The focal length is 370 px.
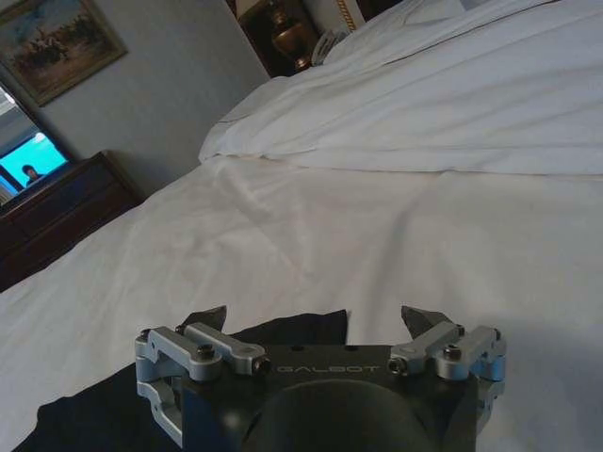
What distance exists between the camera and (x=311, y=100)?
625 mm

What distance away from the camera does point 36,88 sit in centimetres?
279.3

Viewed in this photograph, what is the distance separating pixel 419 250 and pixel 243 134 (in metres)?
0.690

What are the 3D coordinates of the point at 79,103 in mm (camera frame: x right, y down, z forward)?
(-1738, -1010, 2923)

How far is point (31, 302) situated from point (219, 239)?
2.198 feet

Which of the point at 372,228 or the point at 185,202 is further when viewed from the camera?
the point at 185,202

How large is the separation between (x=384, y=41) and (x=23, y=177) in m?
3.203

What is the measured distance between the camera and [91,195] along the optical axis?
2.656 meters

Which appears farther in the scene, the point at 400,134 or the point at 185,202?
the point at 185,202

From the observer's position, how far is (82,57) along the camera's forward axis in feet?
9.382

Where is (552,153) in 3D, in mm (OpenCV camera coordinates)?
(192, -58, 276)

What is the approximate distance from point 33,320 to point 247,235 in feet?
1.905

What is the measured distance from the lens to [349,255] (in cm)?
36.7

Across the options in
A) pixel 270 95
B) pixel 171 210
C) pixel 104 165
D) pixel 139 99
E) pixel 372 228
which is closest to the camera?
pixel 372 228

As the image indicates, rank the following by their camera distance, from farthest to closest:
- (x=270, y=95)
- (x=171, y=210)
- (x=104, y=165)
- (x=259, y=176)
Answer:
(x=104, y=165) > (x=270, y=95) > (x=171, y=210) > (x=259, y=176)

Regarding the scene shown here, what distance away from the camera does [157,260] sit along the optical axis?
64.2 cm

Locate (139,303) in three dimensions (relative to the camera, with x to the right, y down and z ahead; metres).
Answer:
(-0.234, 0.110, 0.546)

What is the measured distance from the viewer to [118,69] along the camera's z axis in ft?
9.745

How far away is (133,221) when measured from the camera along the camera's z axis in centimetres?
111.0

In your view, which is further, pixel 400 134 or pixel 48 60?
pixel 48 60

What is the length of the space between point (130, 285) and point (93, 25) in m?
3.076

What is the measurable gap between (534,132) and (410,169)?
152 millimetres

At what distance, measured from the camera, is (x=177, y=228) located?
0.725 m
